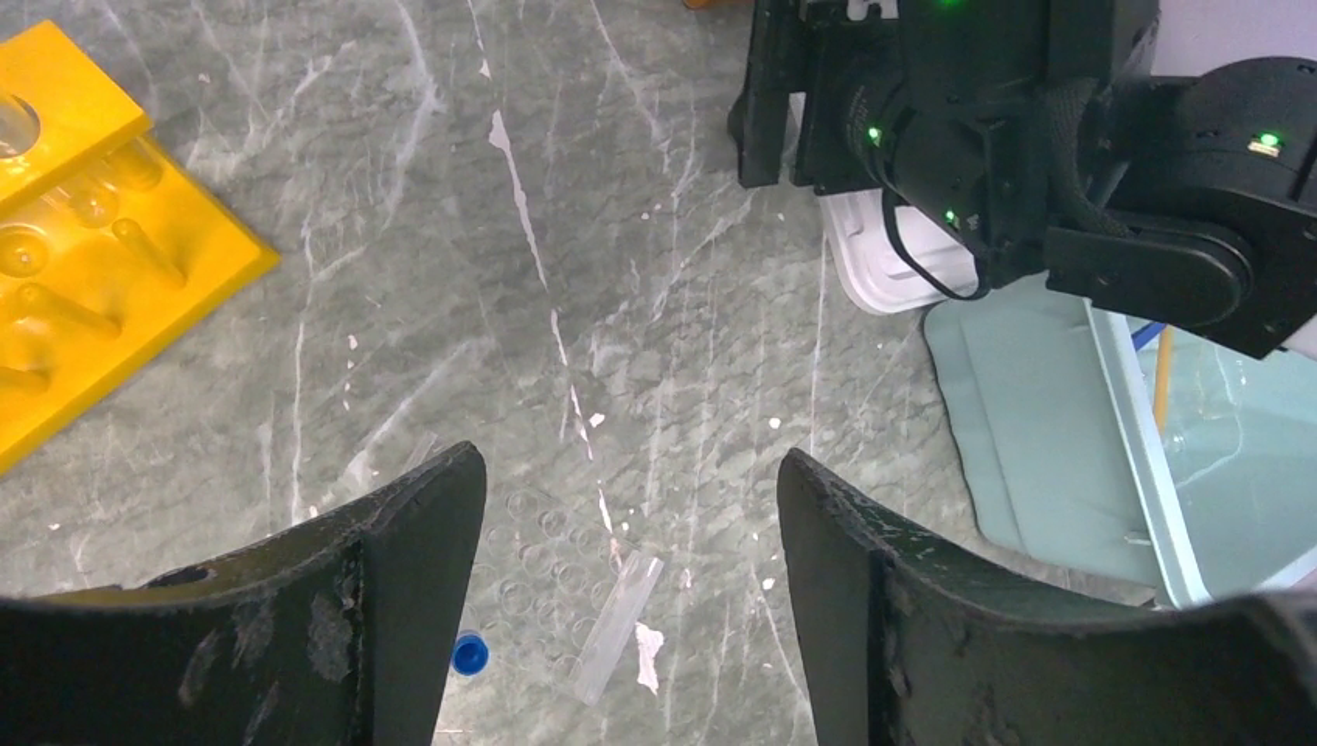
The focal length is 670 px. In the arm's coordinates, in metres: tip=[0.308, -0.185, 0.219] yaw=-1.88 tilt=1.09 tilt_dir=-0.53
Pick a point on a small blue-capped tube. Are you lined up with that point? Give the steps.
Small blue-capped tube: pixel (472, 651)
Spot straight below the gripper: (481, 471)
Error right in the image ≈ -0.012 m
Error up in the image ≈ -0.069 m
Image right, in the arm's axes = (cos(yaw), sin(yaw)) = (cos(-1.88), sin(-1.88)) = (-0.304, -0.953)
Image up, in the arm's axes = (-sin(yaw), cos(yaw)) = (0.953, -0.304)
Move = error right × image right + error up × image up = -0.012 × (-0.304, -0.953) + (-0.069) × (0.953, -0.304) = (-0.062, 0.032) m
New position = tip + move = (0.308, -0.185) + (-0.062, 0.032) = (0.246, -0.153) m
Length of the move = √((-0.062)² + 0.032²) = 0.070 m
Lined up (within 0.02 m)? 0.070 ≥ 0.02, so no
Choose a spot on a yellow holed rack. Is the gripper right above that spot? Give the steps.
Yellow holed rack: pixel (129, 252)
Spot straight below the gripper: (481, 471)
Error right in the image ≈ -0.154 m
Error up in the image ≈ 0.088 m
Image right, in the arm's axes = (cos(yaw), sin(yaw)) = (cos(-1.88), sin(-1.88)) = (-0.304, -0.953)
Image up, in the arm's axes = (-sin(yaw), cos(yaw)) = (0.953, -0.304)
Move = error right × image right + error up × image up = -0.154 × (-0.304, -0.953) + 0.088 × (0.953, -0.304) = (0.131, 0.120) m
New position = tip + move = (0.308, -0.185) + (0.131, 0.120) = (0.439, -0.065) m
Length of the move = √(0.131² + 0.120²) = 0.178 m
Lined up (within 0.02 m)? 0.178 ≥ 0.02, so no
